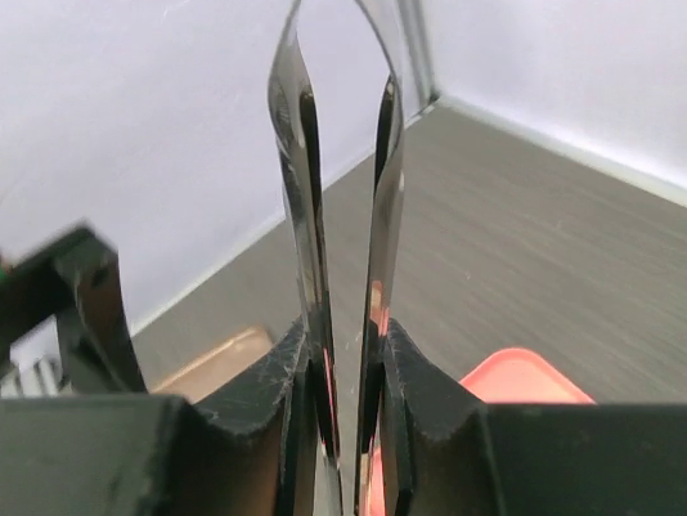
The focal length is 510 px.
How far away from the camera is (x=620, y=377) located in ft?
1.50

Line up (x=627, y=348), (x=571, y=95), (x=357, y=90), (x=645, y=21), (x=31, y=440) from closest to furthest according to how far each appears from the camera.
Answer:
1. (x=31, y=440)
2. (x=627, y=348)
3. (x=645, y=21)
4. (x=571, y=95)
5. (x=357, y=90)

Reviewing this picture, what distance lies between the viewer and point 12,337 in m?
0.19

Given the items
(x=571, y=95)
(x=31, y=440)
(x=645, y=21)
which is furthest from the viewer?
(x=571, y=95)

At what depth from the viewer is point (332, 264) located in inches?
26.09

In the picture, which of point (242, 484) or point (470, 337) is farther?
point (470, 337)

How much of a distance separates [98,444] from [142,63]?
65.5 centimetres

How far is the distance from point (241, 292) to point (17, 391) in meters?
0.33

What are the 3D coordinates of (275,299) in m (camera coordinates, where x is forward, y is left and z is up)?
(0.654, 0.087, -0.054)

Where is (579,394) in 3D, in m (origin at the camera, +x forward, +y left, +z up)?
(0.447, -0.215, -0.124)

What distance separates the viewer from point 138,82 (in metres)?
0.61

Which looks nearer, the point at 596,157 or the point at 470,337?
the point at 470,337

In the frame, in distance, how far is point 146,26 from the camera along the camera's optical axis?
1.921ft

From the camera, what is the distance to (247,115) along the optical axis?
0.71 m

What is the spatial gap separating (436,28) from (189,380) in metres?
0.62

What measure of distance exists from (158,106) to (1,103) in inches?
6.42

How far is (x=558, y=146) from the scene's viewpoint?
68.4cm

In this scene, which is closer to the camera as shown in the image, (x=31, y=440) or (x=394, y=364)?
(x=31, y=440)

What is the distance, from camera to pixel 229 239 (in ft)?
2.60

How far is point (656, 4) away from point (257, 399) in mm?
587

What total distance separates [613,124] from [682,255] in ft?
0.63

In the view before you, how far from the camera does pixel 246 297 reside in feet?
2.20

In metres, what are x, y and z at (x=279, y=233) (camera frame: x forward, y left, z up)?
(0.735, 0.092, 0.035)
